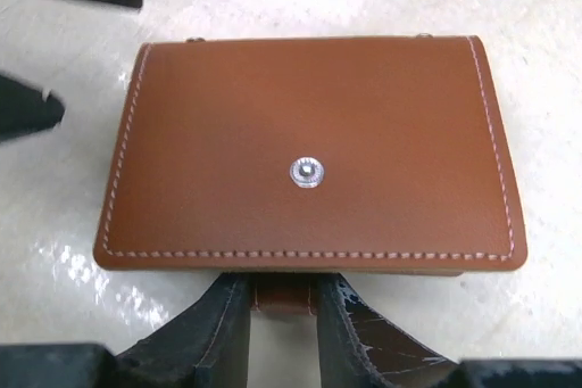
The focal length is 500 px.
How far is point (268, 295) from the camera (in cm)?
14.0
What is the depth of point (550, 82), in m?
0.16
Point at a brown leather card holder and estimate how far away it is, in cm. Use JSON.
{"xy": [312, 158], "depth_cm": 12.7}
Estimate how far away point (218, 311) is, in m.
0.10
